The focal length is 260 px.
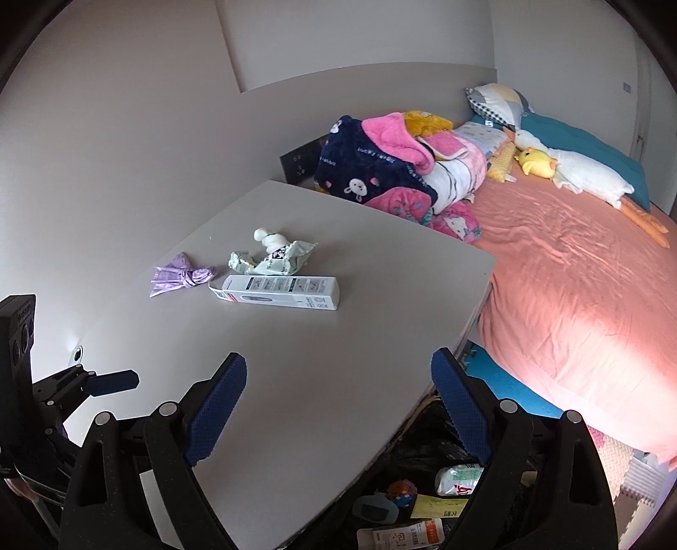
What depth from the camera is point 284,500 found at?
0.160 meters

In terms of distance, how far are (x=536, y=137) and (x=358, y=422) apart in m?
1.688

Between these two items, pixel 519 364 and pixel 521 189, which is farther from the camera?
pixel 521 189

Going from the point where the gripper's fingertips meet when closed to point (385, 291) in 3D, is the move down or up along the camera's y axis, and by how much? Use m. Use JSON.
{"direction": "up", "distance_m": 0.029}

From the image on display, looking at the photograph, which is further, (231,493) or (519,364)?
(519,364)

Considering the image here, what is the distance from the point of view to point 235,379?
10.0cm

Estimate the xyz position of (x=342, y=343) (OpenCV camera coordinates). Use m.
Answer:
(0.003, 0.059, 0.255)

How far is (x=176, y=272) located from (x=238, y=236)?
0.122m

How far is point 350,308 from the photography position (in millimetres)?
281

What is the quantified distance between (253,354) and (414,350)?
16.6 centimetres

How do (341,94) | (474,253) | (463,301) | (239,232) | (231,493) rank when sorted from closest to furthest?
(231,493) < (463,301) < (474,253) < (239,232) < (341,94)

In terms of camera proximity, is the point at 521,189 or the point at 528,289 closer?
the point at 528,289

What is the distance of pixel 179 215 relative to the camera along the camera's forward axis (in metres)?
0.425

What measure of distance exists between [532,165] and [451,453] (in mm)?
1246

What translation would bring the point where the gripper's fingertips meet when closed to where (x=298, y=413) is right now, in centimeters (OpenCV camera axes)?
(-3.8, 8.1, 8.5)

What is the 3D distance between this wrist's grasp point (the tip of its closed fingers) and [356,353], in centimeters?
12.1

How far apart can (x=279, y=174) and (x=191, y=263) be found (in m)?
0.304

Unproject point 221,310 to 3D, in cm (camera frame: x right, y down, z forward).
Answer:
(-15.0, 3.3, 31.0)

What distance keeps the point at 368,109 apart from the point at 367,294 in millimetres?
671

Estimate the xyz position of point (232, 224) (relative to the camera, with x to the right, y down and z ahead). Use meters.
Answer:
(-0.197, -0.113, 0.447)

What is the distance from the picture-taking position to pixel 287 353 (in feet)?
0.842

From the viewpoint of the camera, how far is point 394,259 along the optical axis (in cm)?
31.6

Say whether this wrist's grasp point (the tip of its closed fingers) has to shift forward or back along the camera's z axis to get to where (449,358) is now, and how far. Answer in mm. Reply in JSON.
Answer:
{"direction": "back", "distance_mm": 27}

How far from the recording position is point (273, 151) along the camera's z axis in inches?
20.39

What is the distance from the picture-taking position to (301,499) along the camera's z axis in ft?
0.524

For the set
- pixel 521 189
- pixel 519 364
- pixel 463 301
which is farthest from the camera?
pixel 521 189

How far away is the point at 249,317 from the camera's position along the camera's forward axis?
296mm
